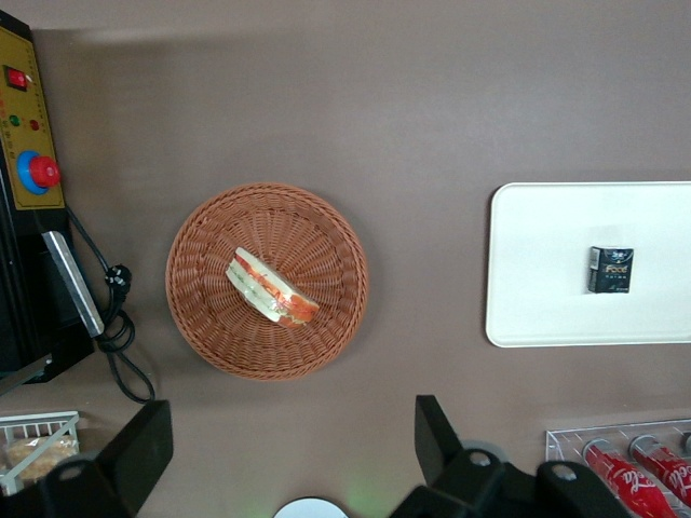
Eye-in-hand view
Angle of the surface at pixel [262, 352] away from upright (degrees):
46 deg
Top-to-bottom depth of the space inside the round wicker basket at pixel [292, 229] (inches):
1.9 inches
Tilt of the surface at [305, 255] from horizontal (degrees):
1 deg
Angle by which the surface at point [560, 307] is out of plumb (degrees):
90 deg
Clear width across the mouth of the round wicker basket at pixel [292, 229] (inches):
10.8 inches
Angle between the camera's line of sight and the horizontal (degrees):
81 deg
